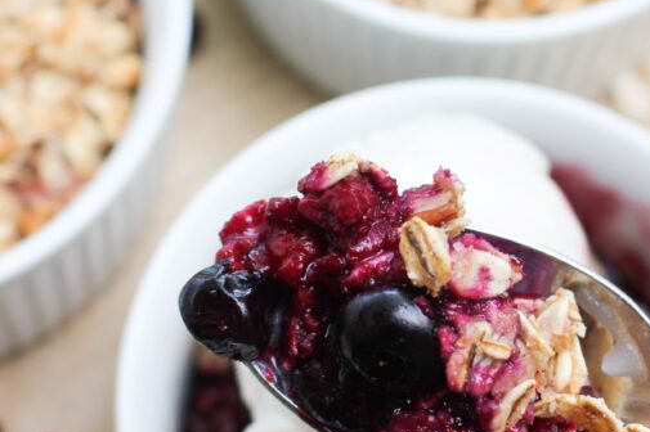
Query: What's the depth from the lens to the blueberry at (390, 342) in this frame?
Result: The depth is 26.6 cm.
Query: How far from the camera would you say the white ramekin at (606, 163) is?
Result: Roughly 33.4 cm.
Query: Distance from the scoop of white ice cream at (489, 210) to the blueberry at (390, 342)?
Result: I'd say 4.6 cm.
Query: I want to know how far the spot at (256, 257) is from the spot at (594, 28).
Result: Just about 8.9 cm.
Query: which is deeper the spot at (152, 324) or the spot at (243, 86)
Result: The spot at (243, 86) is further away.
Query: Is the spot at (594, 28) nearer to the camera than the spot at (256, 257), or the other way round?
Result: It's the spot at (256, 257).
